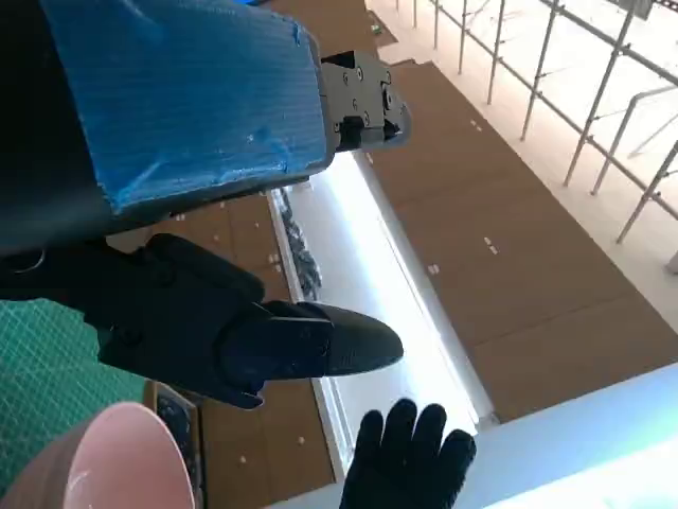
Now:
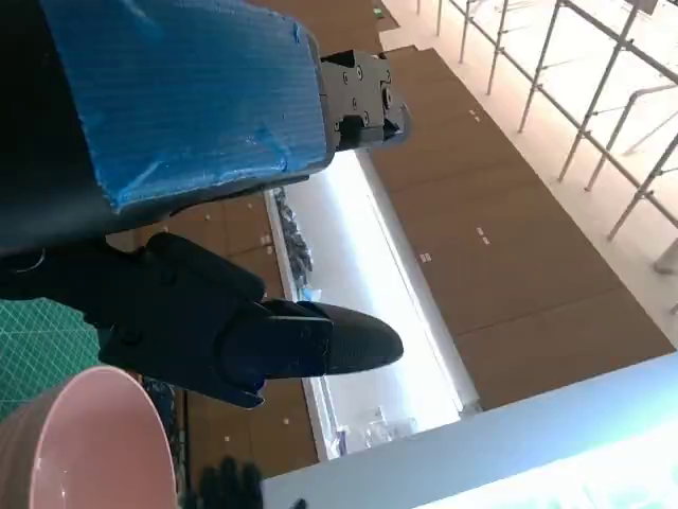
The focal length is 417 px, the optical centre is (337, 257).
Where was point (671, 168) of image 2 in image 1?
[676, 169]
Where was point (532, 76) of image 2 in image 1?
[531, 84]
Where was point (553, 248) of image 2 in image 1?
[562, 255]
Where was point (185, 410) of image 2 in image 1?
[201, 434]
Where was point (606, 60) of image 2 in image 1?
[604, 66]
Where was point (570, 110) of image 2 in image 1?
[571, 116]
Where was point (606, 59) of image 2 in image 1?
[604, 65]
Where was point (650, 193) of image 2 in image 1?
[658, 195]
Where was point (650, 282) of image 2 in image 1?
[664, 285]
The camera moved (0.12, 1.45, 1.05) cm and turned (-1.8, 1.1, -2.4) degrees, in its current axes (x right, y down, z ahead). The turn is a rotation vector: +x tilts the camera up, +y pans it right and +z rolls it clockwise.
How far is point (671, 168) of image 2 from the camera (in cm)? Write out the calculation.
In image 1: (676, 169)
Lens distortion: small
Corrected for the turn = (676, 169) rotated by (1.8, -1.1, 2.4) degrees = (669, 171)
Shift in y = 171 - 168 = 3 px, too small to triangulate
Estimated depth ≈ 225.4 cm
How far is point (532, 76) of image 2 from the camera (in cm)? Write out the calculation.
In image 1: (531, 84)
Lens distortion: small
Corrected for the turn = (531, 84) rotated by (1.8, -1.1, 2.4) degrees = (531, 78)
Shift in y = 78 - 76 = 2 px, too small to triangulate
Estimated depth ≈ 289.7 cm
